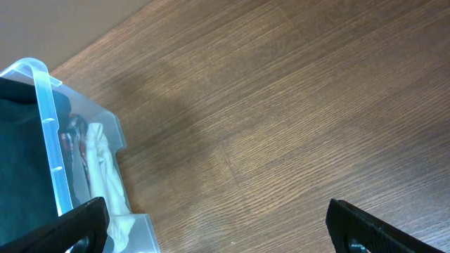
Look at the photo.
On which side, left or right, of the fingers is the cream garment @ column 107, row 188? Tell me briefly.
Should be left.
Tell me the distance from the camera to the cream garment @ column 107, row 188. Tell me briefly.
Close to 27.9 centimeters.
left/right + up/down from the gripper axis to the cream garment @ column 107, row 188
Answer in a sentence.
It's 14.3 centimeters to the left and 11.5 centimeters down in the gripper's frame.
